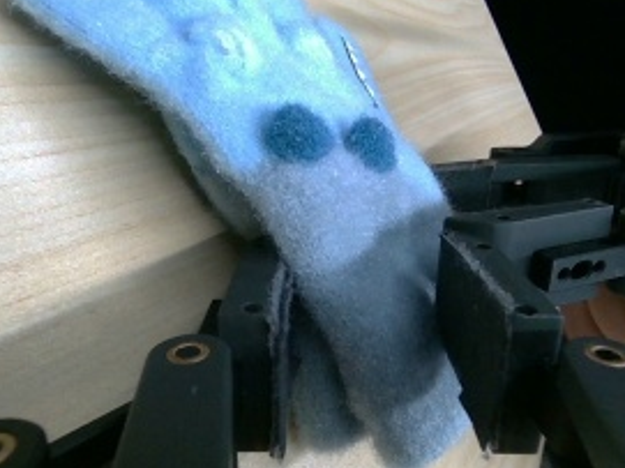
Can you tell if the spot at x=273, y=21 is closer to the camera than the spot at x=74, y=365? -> no
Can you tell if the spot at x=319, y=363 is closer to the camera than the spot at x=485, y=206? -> yes
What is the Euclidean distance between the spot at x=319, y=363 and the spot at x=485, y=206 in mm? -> Close to 93 millimeters.
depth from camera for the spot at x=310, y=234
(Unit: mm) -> Approximately 85 millimeters.
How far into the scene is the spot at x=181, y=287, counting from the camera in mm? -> 95 millimeters.
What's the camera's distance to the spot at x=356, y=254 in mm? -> About 90 millimeters from the camera.
